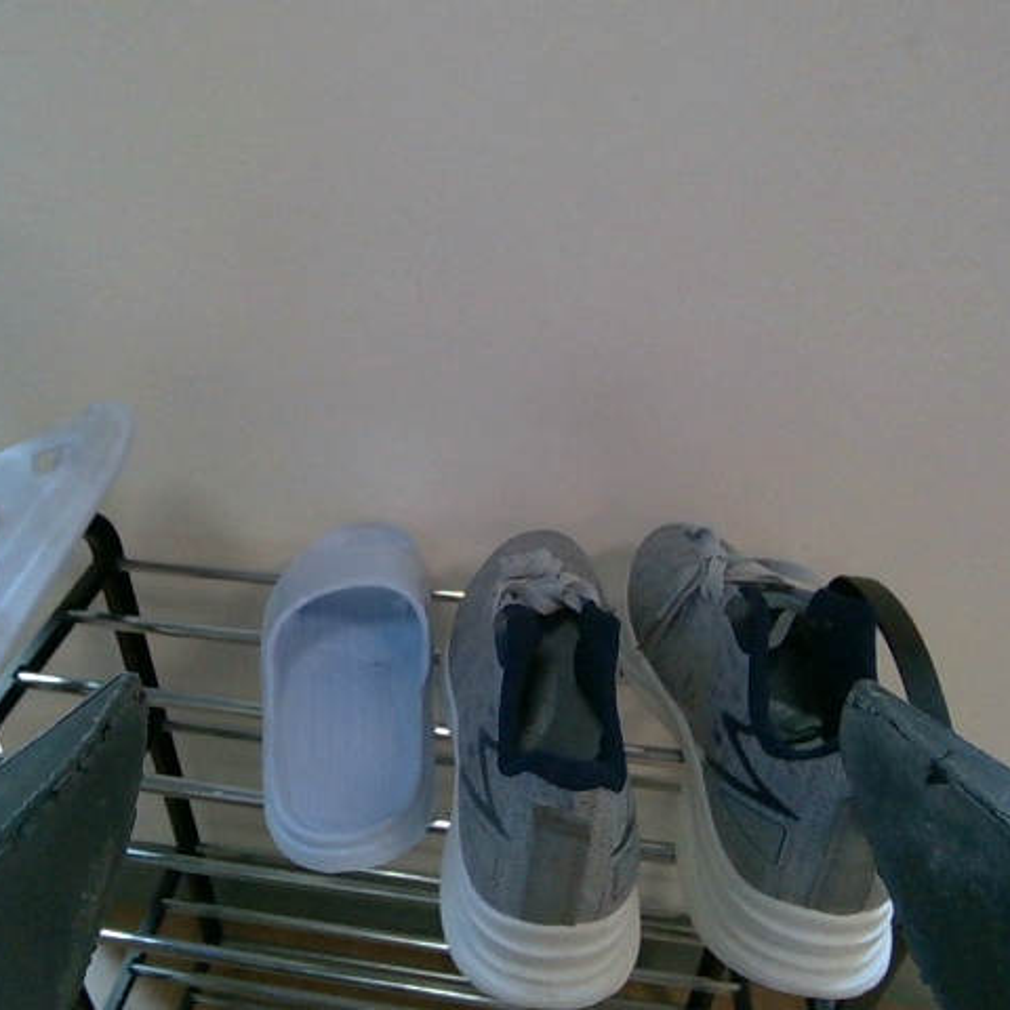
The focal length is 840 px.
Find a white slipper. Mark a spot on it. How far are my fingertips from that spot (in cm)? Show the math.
Where the fingertips would meet: at (491, 703), depth ≈ 10.0 cm
White slipper: at (348, 752), depth ≈ 38.8 cm
Forward = object depth - fingertip depth = 38.8 - 10.0 = 28.8 cm
Right of the fingertips ≈ -4.4 cm
Down from the fingertips ≈ 8.7 cm
Straight-line distance = sqrt(forward^2 + right^2 + down^2) = sqrt(28.8^2 + (-4.4)^2 + 8.7^2) = 30.4 cm
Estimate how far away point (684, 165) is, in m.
0.417
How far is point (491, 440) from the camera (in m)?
0.509
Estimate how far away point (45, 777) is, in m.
0.078
